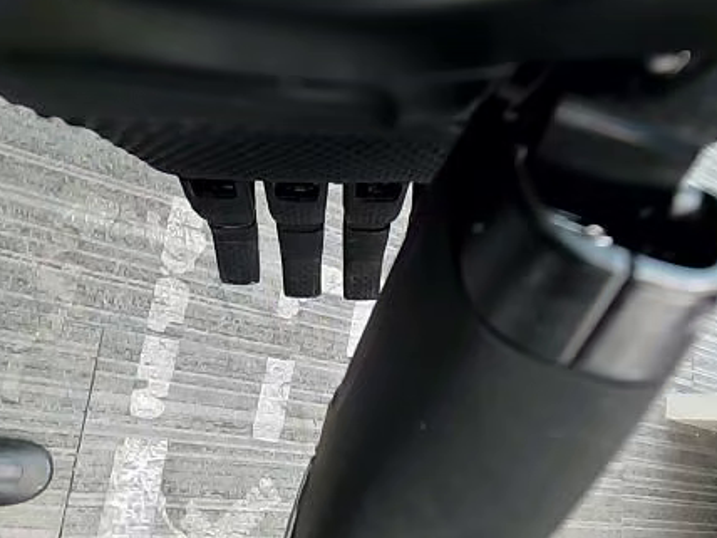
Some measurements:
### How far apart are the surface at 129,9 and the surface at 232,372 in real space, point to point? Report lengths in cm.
about 61.3 centimeters

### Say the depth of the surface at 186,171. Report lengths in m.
about 0.083 meters

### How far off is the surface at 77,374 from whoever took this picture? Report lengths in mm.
about 527 millimeters

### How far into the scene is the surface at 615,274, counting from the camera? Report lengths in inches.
about 1.8 inches

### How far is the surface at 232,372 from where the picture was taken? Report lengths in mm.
about 619 millimeters

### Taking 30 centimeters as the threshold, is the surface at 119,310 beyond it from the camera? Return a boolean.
true

